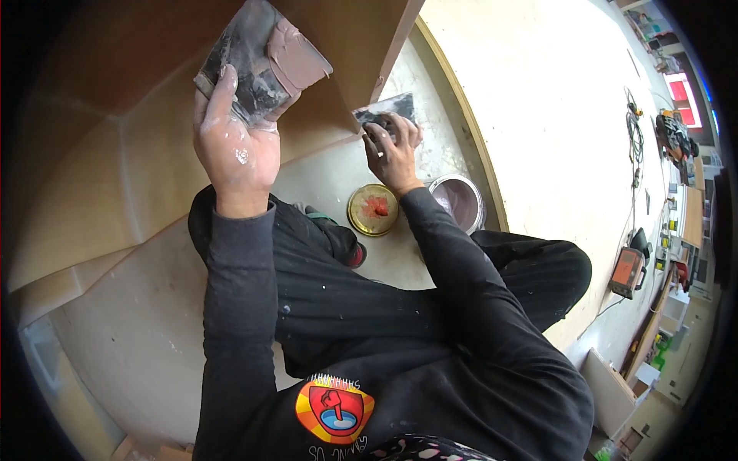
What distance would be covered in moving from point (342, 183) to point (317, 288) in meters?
0.42

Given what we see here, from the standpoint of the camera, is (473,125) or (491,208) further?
(491,208)

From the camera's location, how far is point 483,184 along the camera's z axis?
0.73 metres

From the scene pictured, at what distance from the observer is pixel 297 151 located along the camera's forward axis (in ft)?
2.09

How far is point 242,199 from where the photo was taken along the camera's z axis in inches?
7.43

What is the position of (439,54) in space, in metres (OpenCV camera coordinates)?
(0.240, -0.583, 0.607)

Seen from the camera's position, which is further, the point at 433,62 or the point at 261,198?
the point at 433,62

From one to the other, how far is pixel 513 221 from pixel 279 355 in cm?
77.1

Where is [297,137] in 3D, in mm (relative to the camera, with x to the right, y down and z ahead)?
(-197, -256, 611)

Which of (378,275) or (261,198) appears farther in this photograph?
(378,275)

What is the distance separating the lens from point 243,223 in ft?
0.66

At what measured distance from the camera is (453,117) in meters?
0.71

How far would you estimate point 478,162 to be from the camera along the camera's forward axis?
27.88 inches

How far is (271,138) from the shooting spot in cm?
20.2

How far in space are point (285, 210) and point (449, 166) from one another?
0.55 meters

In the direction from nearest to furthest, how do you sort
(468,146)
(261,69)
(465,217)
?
(261,69) < (465,217) < (468,146)

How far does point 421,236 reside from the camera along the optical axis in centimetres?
42.4

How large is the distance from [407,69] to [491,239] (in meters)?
0.60

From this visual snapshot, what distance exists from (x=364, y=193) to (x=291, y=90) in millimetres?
535

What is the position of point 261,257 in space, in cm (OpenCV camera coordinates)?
(-11.5, 3.2, 23.9)

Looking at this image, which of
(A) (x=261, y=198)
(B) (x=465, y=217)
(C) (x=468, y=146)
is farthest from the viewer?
(C) (x=468, y=146)

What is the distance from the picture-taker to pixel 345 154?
0.69m

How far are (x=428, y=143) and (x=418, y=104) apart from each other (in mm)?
137
